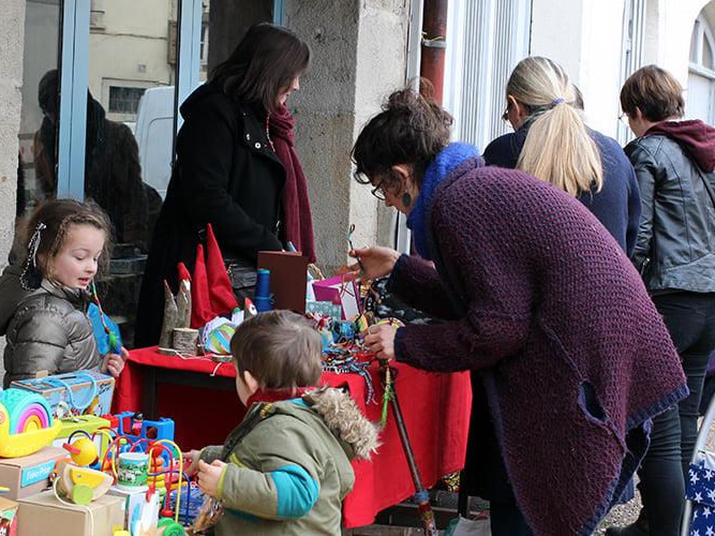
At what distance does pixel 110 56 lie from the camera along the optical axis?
8397 millimetres

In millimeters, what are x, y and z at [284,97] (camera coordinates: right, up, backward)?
(-283, 664, -7247)

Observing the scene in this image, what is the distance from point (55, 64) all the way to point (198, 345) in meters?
2.38

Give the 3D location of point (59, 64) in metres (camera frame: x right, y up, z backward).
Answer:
(-1.26, 0.86, -7.90)

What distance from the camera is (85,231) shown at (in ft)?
18.2

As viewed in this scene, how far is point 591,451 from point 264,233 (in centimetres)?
271

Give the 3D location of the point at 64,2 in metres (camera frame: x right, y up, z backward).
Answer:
(-1.24, 1.12, -7.89)

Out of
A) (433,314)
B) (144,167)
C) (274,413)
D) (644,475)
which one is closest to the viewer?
(274,413)

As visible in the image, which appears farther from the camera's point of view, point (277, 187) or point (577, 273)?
point (277, 187)

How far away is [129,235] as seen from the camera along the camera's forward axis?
8.94 m

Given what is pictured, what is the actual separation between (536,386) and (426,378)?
200 centimetres

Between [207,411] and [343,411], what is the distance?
7.28 ft

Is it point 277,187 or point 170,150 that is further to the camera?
point 170,150

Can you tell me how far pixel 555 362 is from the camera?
448 centimetres

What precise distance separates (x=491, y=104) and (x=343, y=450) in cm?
991

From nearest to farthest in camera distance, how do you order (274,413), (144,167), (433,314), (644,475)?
1. (274,413)
2. (433,314)
3. (644,475)
4. (144,167)

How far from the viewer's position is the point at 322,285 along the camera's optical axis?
6810mm

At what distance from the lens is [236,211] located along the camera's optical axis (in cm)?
684

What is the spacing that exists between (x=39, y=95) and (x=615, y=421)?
156 inches

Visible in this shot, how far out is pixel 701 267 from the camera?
726cm

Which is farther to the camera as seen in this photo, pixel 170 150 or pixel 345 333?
pixel 170 150

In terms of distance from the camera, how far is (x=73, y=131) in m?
8.05

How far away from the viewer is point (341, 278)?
6.85m
